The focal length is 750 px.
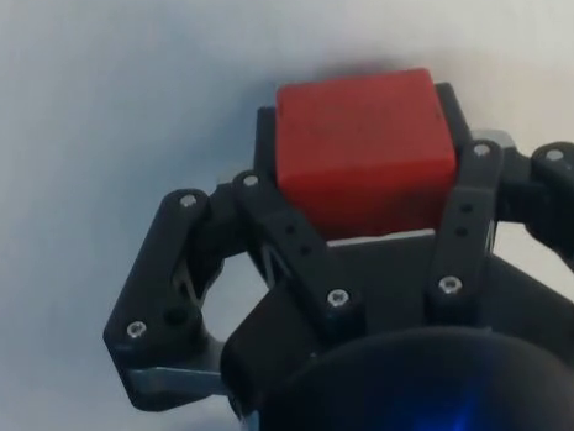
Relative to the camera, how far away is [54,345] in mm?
368

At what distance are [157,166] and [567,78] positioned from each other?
0.507ft

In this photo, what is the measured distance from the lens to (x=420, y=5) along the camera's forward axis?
252 millimetres

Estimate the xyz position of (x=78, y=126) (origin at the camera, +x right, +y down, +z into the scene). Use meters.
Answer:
(-0.080, -0.034, 0.289)

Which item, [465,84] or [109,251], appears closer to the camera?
[465,84]

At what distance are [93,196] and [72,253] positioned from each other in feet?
0.115

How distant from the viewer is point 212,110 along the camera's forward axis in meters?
0.281

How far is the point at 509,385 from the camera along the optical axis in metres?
0.114

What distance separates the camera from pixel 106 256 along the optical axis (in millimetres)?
330

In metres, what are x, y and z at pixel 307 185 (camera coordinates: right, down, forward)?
(0.005, -0.007, 0.188)

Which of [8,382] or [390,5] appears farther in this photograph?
[8,382]

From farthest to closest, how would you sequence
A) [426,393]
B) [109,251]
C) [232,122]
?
[109,251], [232,122], [426,393]

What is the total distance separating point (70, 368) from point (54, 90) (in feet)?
0.528

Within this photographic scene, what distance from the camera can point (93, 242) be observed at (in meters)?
0.325

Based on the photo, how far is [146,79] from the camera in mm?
274

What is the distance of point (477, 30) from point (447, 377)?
172 mm

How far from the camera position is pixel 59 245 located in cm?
32.7
